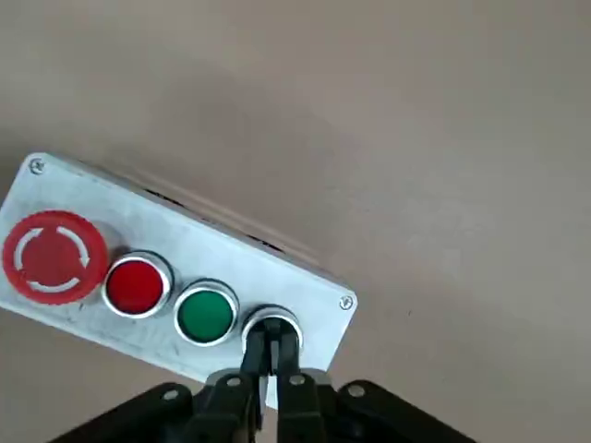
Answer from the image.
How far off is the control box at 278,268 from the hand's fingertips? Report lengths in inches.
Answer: The fingertips are 1.4 inches from the control box at 278,268.
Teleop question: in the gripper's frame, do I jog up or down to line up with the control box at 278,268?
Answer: To aim directly at the control box at 278,268, the end effector must shift, in its own frame, up.
